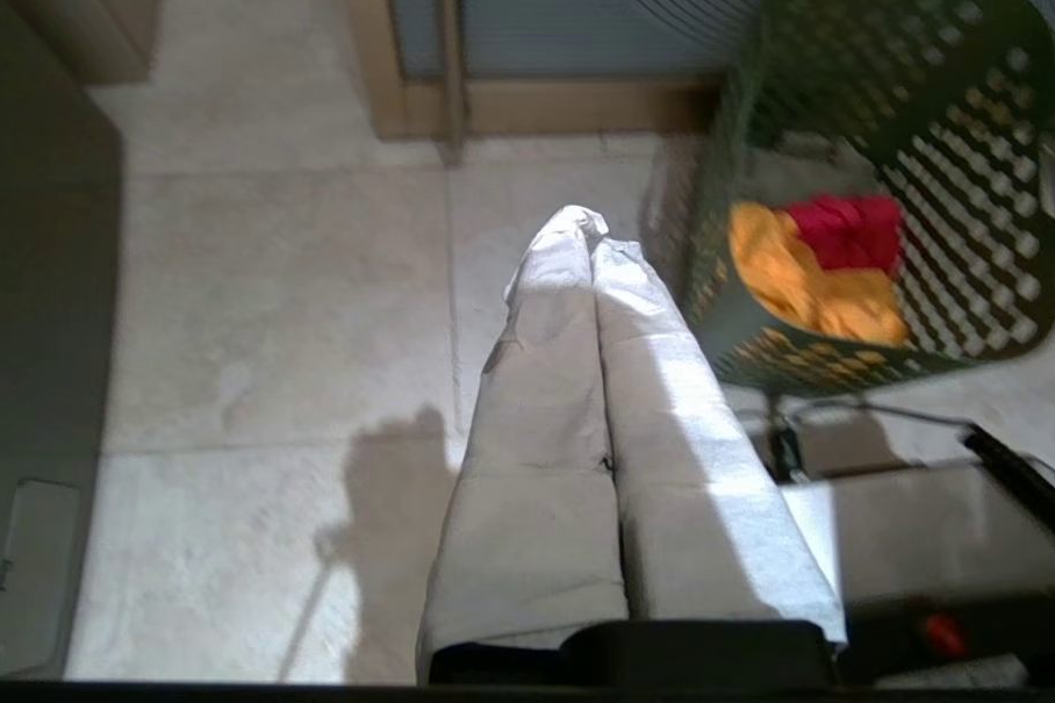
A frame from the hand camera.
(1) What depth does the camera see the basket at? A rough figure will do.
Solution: approximately 85 cm
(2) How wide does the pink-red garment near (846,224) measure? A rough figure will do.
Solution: approximately 11 cm
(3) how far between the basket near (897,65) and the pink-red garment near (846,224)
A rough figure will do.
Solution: approximately 20 cm
